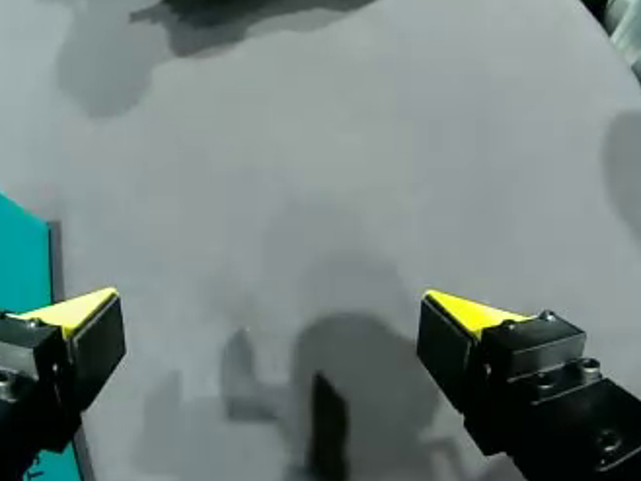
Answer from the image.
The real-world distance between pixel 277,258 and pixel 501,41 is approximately thirty centimetres.
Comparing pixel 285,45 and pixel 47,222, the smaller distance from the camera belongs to pixel 47,222.
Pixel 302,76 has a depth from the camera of thirty-three centimetres.
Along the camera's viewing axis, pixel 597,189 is thirty-one centimetres out.
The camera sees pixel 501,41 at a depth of thirty-five centimetres.
